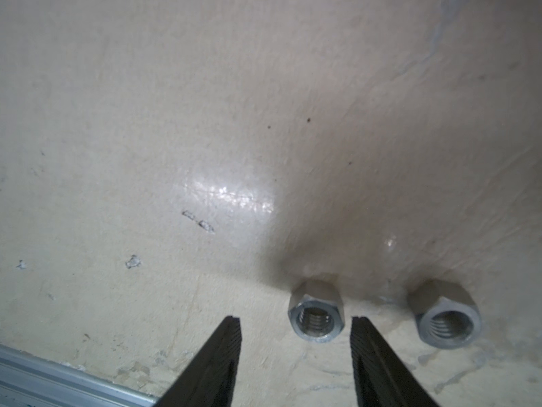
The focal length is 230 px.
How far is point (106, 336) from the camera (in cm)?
15.1
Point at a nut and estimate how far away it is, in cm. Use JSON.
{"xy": [316, 314], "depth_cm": 11.2}
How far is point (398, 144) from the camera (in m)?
0.087
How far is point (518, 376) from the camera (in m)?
0.114
